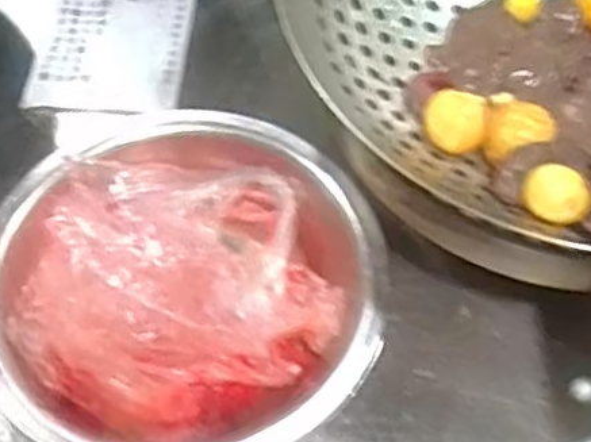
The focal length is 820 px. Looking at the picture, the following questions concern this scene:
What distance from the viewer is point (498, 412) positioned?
0.34m

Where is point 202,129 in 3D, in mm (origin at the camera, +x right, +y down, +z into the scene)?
(-41, -41, 364)

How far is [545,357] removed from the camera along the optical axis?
357mm

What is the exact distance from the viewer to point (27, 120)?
42.6 centimetres

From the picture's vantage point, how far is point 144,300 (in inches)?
11.68

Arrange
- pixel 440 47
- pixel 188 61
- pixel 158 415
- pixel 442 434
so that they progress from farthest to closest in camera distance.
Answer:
pixel 188 61, pixel 440 47, pixel 442 434, pixel 158 415

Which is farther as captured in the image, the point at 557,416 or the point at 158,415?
the point at 557,416

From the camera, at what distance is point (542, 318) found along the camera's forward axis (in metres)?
0.37

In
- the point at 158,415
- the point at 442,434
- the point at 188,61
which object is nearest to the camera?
the point at 158,415

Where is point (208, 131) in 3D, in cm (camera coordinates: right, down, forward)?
(-3.8, -4.0, 36.4)

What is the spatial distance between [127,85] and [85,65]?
31 millimetres

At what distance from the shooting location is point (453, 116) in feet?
1.07

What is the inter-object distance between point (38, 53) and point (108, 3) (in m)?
0.05

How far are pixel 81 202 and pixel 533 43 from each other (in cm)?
21.3

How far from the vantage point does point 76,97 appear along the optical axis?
0.43 m

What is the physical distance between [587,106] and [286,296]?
0.496ft

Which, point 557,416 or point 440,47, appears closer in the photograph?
point 557,416

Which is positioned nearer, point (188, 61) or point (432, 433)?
point (432, 433)

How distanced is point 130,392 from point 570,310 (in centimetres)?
20.0

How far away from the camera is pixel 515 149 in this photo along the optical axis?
32.0cm

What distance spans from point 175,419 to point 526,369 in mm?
154

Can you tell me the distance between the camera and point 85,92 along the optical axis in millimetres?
436

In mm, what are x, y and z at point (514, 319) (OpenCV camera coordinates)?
(99, 45, 367)
